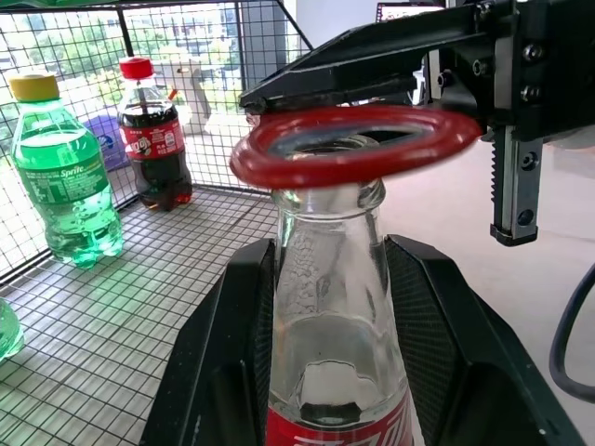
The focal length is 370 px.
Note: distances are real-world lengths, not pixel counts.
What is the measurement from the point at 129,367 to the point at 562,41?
0.879ft

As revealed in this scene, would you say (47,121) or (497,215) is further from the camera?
(47,121)

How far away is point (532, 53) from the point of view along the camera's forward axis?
95mm

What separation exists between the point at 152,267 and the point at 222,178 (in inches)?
6.86

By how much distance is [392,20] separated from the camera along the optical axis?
0.09 metres

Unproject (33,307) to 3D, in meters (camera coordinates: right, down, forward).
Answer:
(-0.205, 0.064, 0.284)

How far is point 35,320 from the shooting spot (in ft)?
0.90

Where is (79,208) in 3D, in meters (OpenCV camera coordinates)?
(-0.175, -0.014, 0.294)

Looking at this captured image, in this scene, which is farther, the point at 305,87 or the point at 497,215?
the point at 497,215

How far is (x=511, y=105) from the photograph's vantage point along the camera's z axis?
0.328 feet

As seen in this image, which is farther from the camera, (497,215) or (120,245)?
(120,245)

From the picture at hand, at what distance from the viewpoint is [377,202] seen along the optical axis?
0.302 ft

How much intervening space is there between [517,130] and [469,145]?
48 mm

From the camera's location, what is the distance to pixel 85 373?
0.23 metres

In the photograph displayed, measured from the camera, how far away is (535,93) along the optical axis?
0.321ft

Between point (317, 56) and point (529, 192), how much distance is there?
0.08 meters

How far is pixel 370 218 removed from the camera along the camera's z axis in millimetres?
92

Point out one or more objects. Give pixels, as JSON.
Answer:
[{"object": "glass bottle", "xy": [333, 307]}, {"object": "red bottle opener", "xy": [359, 144]}]
